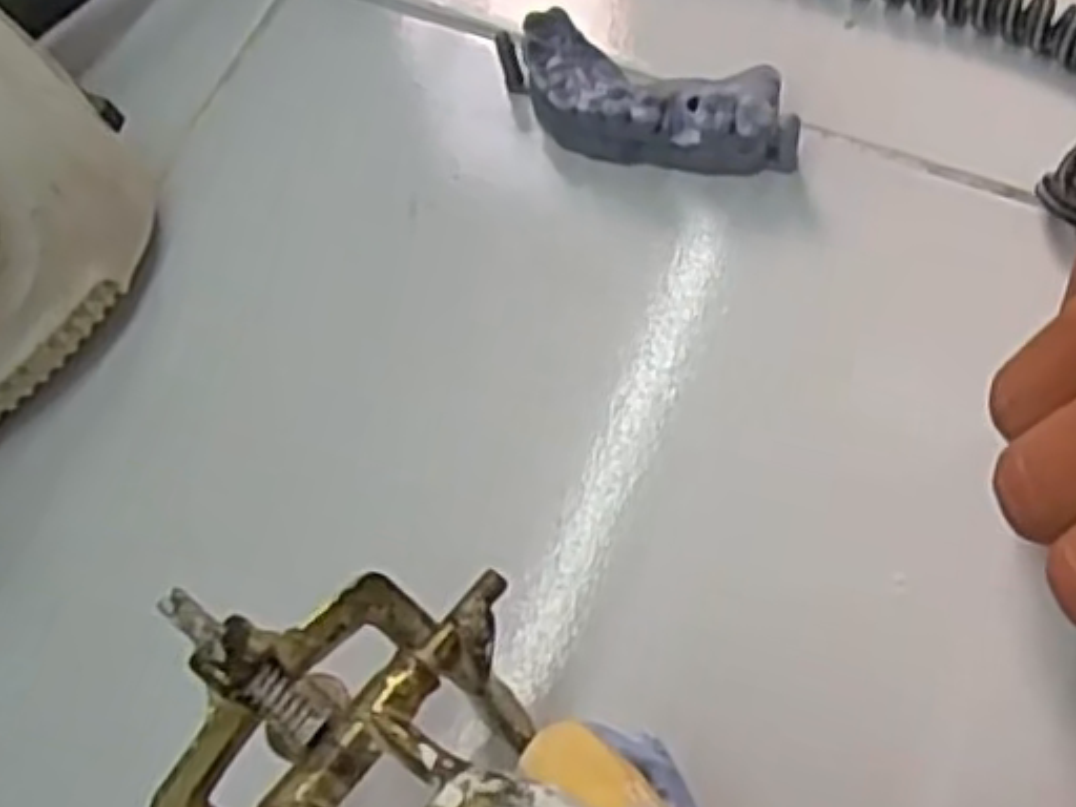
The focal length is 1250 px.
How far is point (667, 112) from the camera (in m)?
0.309
